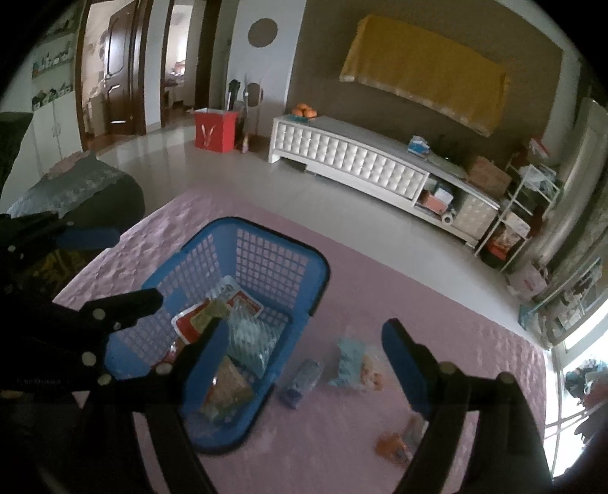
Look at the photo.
Input: how much further is the spot at pixel (168, 186) than the spot at pixel (387, 431) from the cam
Report lengths in cm. Leave out the unit.
Output: 104.4
Input: What depth would a depth sensor at the camera report for the light blue pouch at (355, 365) in cm? Leave out the unit.
Output: 28.5
Input: Distance of the orange pack at (397, 445) from the lens in cm? Leave out the unit.
Output: 21.4
Input: So how far is the light blue pouch at (355, 365) from the spot at pixel (168, 186) in cm? Leave out the unit.
Output: 152.4
Input: I need the actual distance from the spot at pixel (481, 148) to the orange pack at (397, 445), not the on-screen one. Report lengths in cm. Leave out the unit.
Output: 179.7
